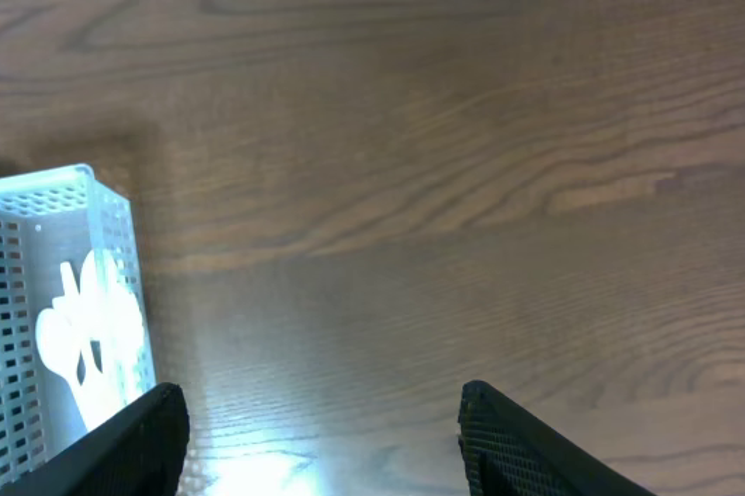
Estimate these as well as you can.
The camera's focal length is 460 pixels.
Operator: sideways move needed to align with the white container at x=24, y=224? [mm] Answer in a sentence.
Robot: In the left-right direction, the white container is displaced from the claw by 272 millimeters to the left.
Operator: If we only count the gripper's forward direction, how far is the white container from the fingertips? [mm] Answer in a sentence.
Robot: The approach-axis offset between the TCP and the white container is 319 millimeters.
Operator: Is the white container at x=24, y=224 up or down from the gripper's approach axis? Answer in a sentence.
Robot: To aim directly at the white container at x=24, y=224, the end effector must shift, in its own frame, down.
